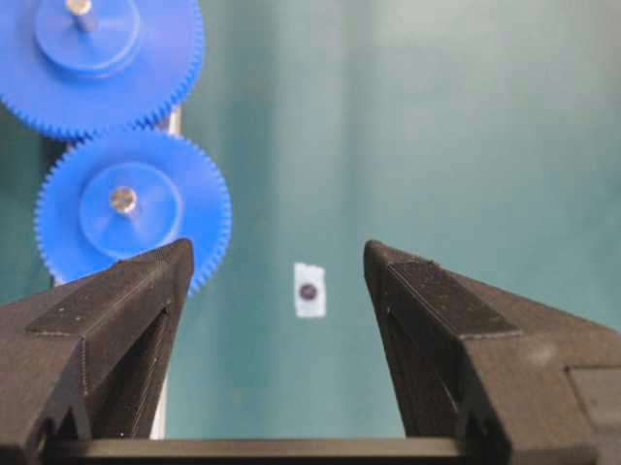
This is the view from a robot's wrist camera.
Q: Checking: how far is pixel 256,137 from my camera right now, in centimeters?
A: 39.3 cm.
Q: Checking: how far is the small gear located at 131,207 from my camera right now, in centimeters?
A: 29.8 cm.
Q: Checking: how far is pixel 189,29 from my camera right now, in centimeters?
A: 35.3 cm.
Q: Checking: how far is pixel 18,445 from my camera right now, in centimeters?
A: 8.4 cm.
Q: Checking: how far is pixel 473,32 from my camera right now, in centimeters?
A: 43.8 cm.
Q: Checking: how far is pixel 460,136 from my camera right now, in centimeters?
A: 40.5 cm.
